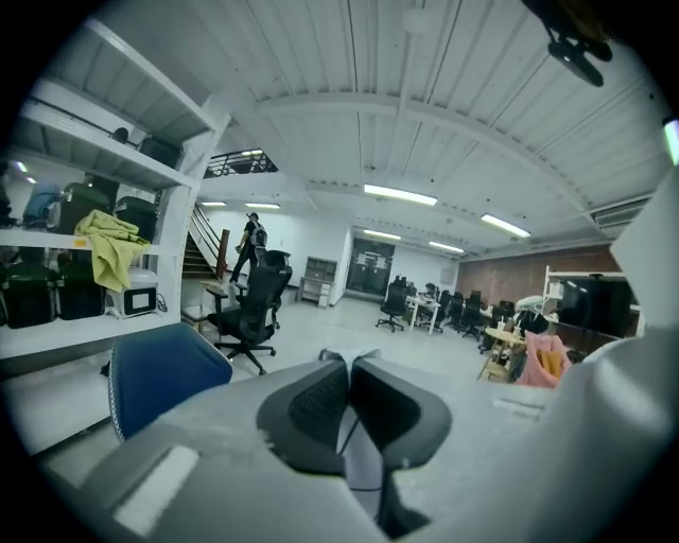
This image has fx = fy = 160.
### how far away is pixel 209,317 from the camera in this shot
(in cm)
116 cm

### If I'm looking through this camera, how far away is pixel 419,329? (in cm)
373 cm

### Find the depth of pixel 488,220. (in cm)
215 cm

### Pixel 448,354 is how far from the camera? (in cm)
238 cm

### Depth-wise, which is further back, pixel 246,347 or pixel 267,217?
pixel 267,217

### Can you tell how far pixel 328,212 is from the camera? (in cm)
428 cm

